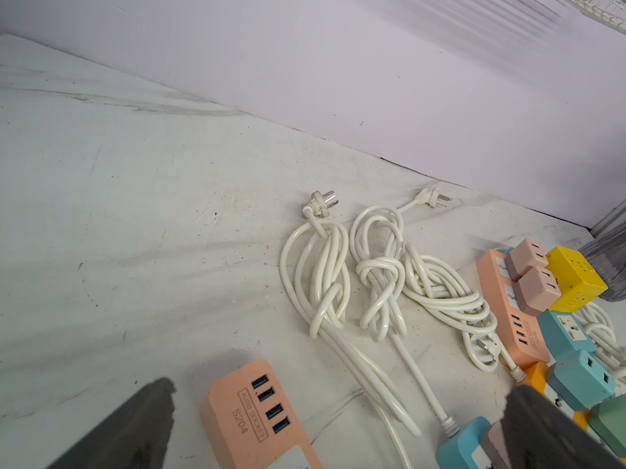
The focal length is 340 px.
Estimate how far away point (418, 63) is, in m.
0.52
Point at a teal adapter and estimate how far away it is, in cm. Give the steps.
Pixel: (581, 380)
Edge pixels: (563, 398), (600, 364)
Size in the image = √((600 - 563)² + (398 - 364)²) = 50 px
Actual size ≈ 5.0 cm
Distance = focal length × actual size / size in the image = 340 × 5.0 / 50 = 34.0 cm
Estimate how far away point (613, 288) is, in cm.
61.0
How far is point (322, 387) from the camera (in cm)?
30.1
